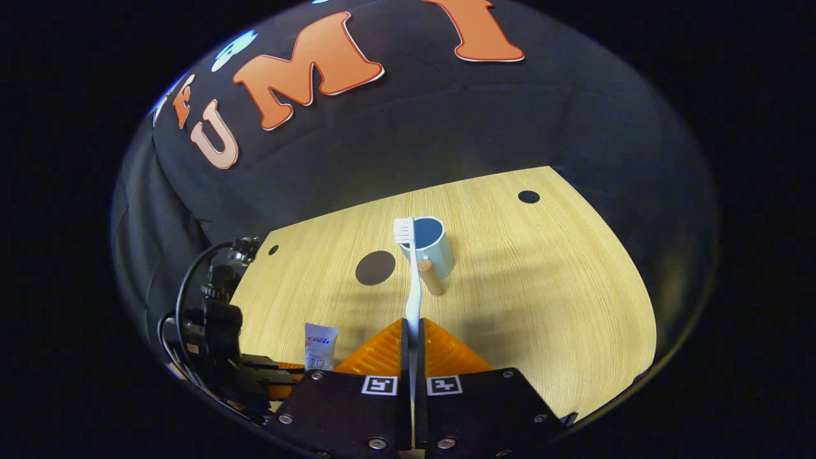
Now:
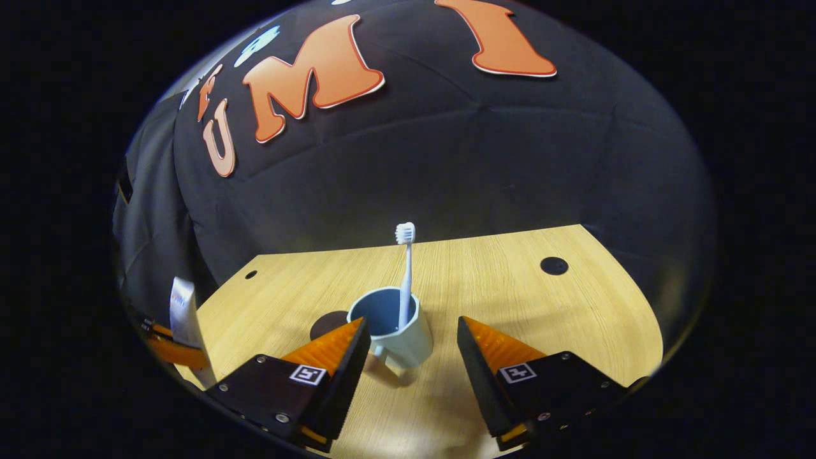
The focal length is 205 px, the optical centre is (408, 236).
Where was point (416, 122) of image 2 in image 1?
[411, 100]
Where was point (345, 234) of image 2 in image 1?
[357, 193]
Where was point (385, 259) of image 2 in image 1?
[396, 205]
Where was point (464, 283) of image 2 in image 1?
[463, 213]
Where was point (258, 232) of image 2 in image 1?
[269, 210]
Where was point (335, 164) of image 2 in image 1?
[344, 138]
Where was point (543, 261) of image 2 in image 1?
[520, 194]
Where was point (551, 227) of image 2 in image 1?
[525, 168]
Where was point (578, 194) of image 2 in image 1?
[543, 145]
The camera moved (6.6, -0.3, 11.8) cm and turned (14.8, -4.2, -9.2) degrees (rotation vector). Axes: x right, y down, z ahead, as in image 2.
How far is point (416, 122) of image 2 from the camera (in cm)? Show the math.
Match in image 1: (411, 100)
Lens distortion: too large to triangulate
Depth by eye ≈ 30.2 cm
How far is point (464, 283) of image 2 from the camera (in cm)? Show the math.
Match in image 1: (463, 213)
Lens distortion: too large to triangulate
Depth by eye ≈ 31.9 cm
